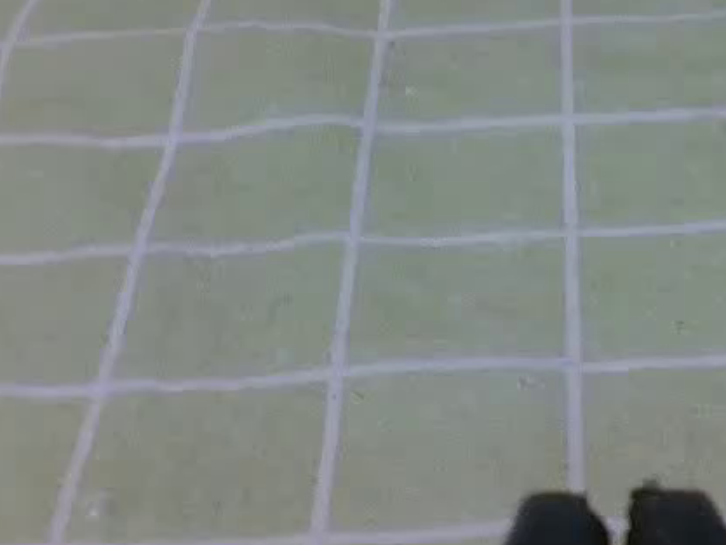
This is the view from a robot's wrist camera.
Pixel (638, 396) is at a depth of 297 mm.
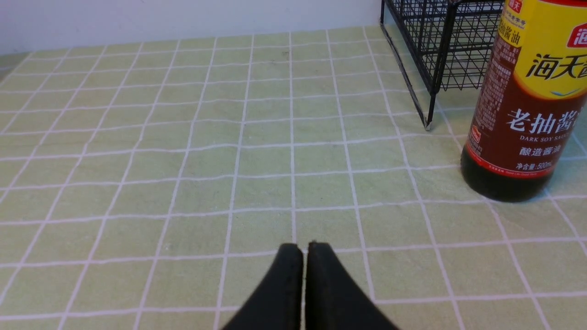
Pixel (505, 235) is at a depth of 285 mm.
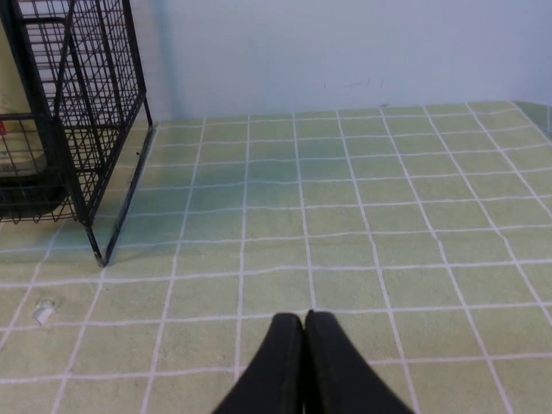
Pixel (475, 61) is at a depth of 564 mm.
